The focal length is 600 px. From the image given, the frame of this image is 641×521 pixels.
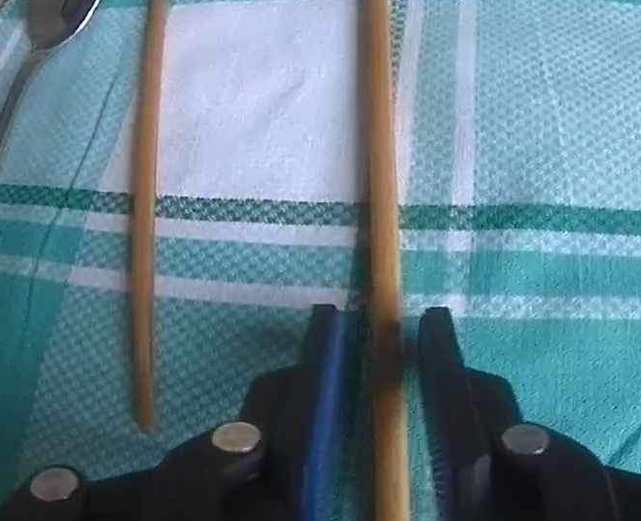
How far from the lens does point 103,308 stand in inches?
6.00

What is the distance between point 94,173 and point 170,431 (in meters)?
0.081

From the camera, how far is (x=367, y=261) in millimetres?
146

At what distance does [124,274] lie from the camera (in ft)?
0.510

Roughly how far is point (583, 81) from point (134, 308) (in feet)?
0.451

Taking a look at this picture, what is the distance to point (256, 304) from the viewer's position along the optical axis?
0.480ft

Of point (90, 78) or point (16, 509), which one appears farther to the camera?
point (90, 78)

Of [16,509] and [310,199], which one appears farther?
[310,199]

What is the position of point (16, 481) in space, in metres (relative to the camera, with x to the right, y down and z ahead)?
(-0.080, 0.061, 0.136)

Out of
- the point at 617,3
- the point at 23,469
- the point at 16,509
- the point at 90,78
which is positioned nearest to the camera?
the point at 16,509

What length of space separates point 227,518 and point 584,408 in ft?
0.288

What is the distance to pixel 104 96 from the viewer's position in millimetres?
183

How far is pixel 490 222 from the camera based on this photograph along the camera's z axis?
143mm

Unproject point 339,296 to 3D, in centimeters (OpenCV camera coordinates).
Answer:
(0.5, 0.9, 14.3)

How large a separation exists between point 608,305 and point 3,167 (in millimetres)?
184

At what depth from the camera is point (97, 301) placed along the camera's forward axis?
0.153 m

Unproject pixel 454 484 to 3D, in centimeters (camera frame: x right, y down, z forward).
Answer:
(1.7, 3.0, 7.3)

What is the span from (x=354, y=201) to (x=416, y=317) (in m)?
0.035

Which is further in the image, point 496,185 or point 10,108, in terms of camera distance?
point 10,108

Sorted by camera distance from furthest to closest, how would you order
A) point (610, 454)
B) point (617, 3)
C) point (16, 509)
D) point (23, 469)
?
point (617, 3), point (23, 469), point (610, 454), point (16, 509)

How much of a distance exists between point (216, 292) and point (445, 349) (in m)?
0.065

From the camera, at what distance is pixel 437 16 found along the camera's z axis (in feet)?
0.565

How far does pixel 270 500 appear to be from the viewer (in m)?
0.072
